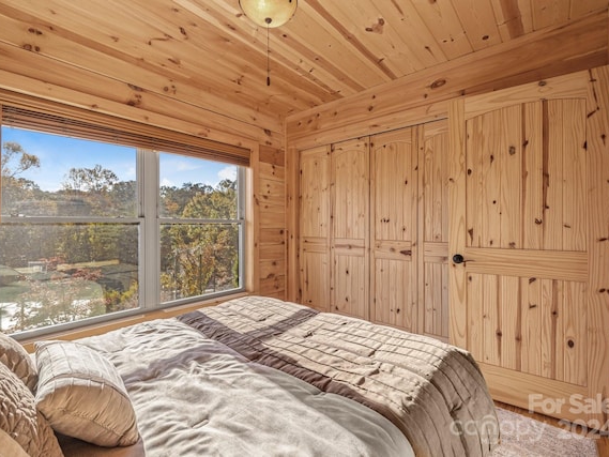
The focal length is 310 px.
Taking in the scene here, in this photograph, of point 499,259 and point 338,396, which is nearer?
point 338,396

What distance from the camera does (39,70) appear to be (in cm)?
200

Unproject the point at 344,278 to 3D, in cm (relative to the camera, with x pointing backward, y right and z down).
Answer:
(-338, 42, 54)

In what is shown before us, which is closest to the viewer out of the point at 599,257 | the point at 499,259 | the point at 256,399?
the point at 256,399

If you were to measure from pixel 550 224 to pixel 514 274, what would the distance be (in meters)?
0.40

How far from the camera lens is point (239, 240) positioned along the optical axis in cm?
341

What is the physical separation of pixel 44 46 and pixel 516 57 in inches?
128

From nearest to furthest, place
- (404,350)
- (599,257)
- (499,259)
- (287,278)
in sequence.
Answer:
(404,350), (599,257), (499,259), (287,278)

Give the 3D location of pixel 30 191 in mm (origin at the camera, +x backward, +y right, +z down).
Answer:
(-2070, -1853, -253)

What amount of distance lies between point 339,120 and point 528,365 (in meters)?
2.63

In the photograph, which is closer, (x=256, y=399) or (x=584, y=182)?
(x=256, y=399)

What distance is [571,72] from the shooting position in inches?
84.4

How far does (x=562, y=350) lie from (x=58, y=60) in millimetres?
3815

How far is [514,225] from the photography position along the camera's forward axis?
221 centimetres

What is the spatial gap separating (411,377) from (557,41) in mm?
2460

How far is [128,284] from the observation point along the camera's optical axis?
2542 mm

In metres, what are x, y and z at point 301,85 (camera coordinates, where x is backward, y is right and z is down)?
(-2.97, -0.03, -1.36)

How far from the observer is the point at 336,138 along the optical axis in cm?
336

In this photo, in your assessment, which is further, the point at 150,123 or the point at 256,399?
the point at 150,123

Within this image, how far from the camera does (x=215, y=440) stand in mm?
839

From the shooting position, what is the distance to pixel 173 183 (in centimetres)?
284

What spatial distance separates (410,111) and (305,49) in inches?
42.9

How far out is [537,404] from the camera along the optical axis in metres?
2.11
